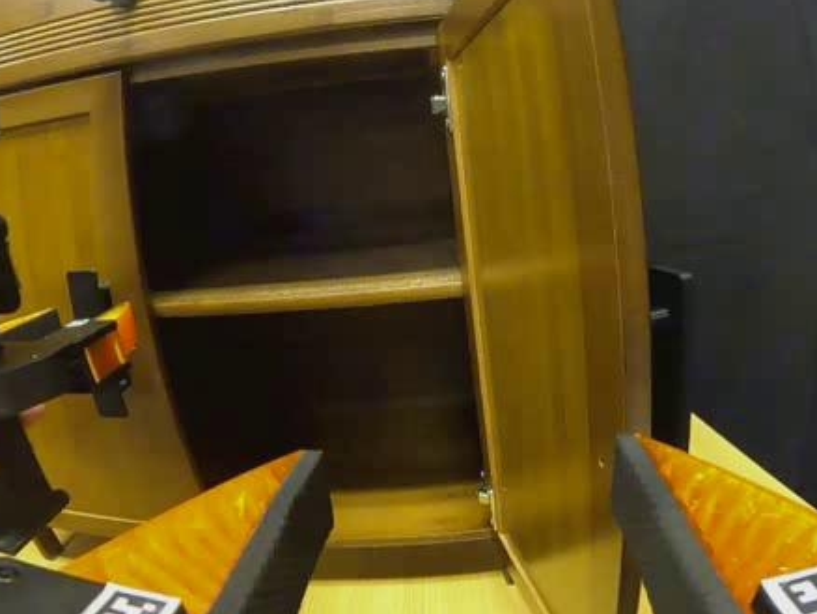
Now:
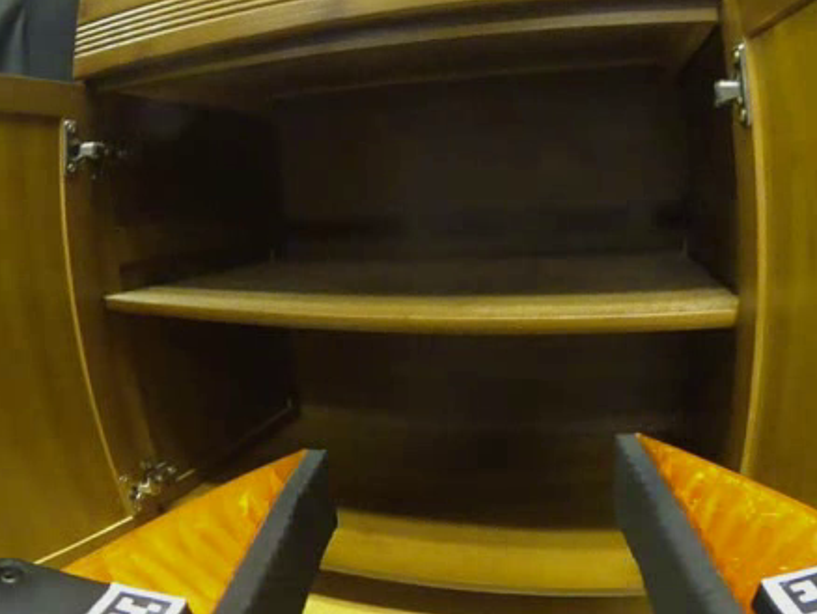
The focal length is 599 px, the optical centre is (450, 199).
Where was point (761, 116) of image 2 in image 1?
[459, 126]
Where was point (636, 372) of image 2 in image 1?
[430, 343]
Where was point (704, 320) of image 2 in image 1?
[436, 292]
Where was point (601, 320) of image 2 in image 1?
[349, 296]
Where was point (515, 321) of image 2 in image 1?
[281, 302]
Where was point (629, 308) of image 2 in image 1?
[375, 287]
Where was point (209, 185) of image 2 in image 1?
hidden
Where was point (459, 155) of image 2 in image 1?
[248, 166]
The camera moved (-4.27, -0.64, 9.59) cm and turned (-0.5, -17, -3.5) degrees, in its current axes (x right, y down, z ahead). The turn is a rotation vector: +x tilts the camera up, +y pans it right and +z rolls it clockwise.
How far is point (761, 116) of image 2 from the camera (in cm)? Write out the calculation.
Same point in image 1: (459, 126)
Lens distortion: too large to triangulate
Depth ≈ 31.3 cm
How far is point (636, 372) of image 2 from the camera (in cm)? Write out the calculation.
Same point in image 1: (430, 343)
Lens distortion: too large to triangulate
Depth ≈ 71.4 cm
